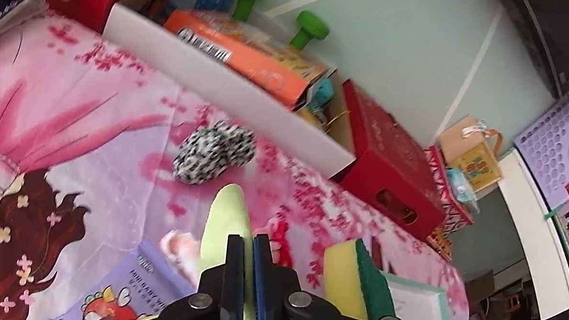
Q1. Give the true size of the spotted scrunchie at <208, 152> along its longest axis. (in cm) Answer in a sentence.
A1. The overall length of the spotted scrunchie at <208, 152> works out to 8.5 cm.

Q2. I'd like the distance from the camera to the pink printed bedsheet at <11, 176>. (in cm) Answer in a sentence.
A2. The pink printed bedsheet at <11, 176> is at a depth of 18.1 cm.

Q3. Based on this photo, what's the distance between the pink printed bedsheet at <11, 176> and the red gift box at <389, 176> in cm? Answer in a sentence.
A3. The Euclidean distance from the pink printed bedsheet at <11, 176> to the red gift box at <389, 176> measures 57.6 cm.

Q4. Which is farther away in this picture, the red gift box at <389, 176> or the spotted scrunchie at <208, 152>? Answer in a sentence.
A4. As for the red gift box at <389, 176> and the spotted scrunchie at <208, 152>, the farther away is the red gift box.

